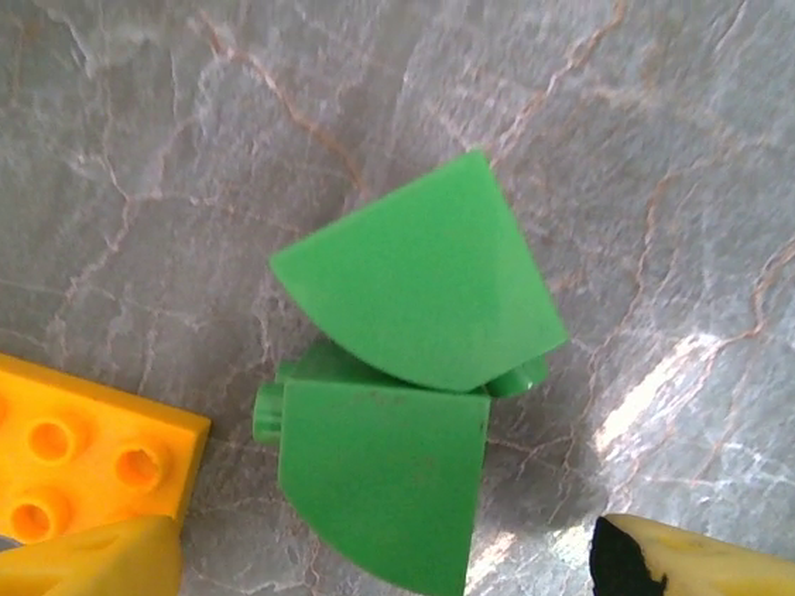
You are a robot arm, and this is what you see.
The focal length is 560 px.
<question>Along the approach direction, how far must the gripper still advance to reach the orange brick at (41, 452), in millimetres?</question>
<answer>11 mm</answer>
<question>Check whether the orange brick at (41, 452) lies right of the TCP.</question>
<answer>no</answer>
